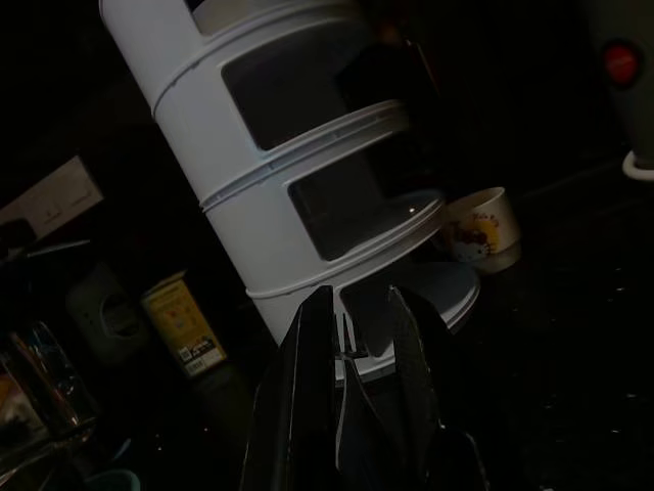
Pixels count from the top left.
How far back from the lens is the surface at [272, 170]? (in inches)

13.3 in

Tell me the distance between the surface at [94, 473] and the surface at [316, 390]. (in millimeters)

469 mm

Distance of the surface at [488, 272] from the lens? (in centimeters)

46.8 cm

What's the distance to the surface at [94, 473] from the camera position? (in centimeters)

41.5 cm

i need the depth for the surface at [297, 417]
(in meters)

0.064 m

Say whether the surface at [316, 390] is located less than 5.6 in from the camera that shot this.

Yes

